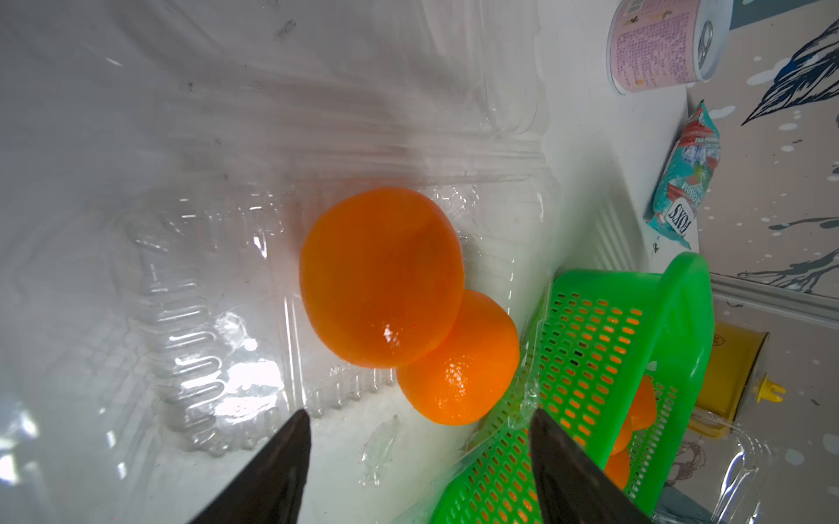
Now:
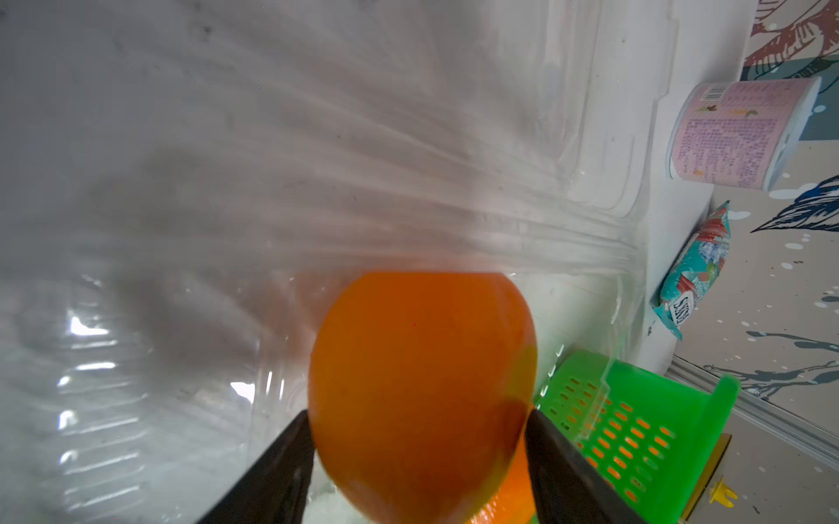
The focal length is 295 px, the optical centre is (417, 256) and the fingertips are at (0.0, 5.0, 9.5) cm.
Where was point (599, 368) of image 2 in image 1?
[581, 279]
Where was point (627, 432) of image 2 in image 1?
[605, 322]
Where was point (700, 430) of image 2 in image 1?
[656, 299]
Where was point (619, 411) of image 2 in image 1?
[597, 308]
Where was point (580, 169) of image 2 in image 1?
[490, 107]
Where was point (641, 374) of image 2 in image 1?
[618, 274]
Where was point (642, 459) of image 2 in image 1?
[617, 338]
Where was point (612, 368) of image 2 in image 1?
[593, 276]
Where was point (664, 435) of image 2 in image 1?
[634, 315]
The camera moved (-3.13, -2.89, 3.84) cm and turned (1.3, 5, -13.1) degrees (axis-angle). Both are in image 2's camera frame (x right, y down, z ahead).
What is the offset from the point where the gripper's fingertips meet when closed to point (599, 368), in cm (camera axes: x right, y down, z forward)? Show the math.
Same point in image 1: (581, 279)
Lens distortion: small
Without the rotation = (581, 279) rotated by (-1.3, -5, 13.1) degrees = (540, 317)
Shift in x = 540 - 599 = -59 px
Pixels from centre = 540 - 417 = 123 px
Depth = (focal length * move right - pixels from centre * move ahead) / shift = (295 * (-3.13) - 123 * 3.84) / (-59) = (-923.35 - 472.32) / (-59) = -1395.67 / (-59) = 23.7 cm
Right of the camera: about 14.6 cm
Down from the camera: about 8.5 cm
Offset = (right, down, depth) - fingertips = (14.6, 8.5, 23.7) - (0.0, 5.0, 9.5) = (14.6, 3.5, 14.2) cm
If I closed now, would that point be between the fingertips? no
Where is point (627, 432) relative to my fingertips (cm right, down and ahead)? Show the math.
Same point in image 1: (605, 322)
Lens distortion: small
Without the rotation = (605, 322) rotated by (-1.3, -5, 13.1) degrees = (553, 362)
Shift in x = 553 - 627 = -74 px
Pixels from centre = 553 - 417 = 136 px
Depth = (focal length * move right - pixels from centre * move ahead) / shift = (295 * (-3.13) - 136 * 3.84) / (-74) = (-923.35 - 522.24) / (-74) = -1445.59 / (-74) = 19.5 cm
Right of the camera: about 13.9 cm
Down from the camera: about 10.9 cm
Offset = (right, down, depth) - fingertips = (13.9, 10.9, 19.5) - (0.0, 5.0, 9.5) = (13.9, 5.9, 10.0) cm
If I closed now, would that point be between the fingertips? no
